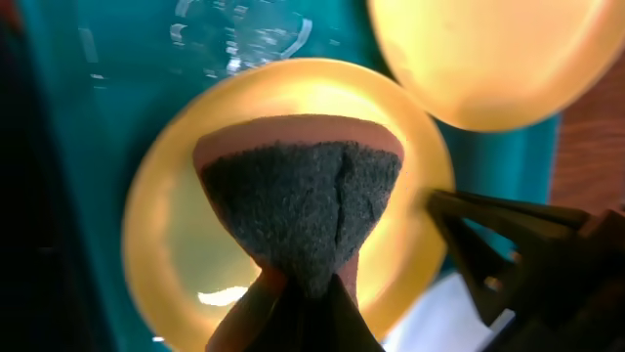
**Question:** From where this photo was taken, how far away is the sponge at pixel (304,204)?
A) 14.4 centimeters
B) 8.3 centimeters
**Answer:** B

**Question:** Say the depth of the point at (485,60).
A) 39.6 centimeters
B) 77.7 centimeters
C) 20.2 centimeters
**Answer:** C

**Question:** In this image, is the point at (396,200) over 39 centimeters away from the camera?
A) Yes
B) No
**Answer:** B

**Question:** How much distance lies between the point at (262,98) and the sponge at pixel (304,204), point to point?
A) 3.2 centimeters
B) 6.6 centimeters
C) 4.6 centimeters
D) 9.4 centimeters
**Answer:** D

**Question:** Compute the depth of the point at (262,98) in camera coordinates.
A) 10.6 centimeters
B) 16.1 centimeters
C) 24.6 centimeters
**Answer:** B

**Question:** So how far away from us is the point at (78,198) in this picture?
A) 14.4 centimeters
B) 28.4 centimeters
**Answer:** A

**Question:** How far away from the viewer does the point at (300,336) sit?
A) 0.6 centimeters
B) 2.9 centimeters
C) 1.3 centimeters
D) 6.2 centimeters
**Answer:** D

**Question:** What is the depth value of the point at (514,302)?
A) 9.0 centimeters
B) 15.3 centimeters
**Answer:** B

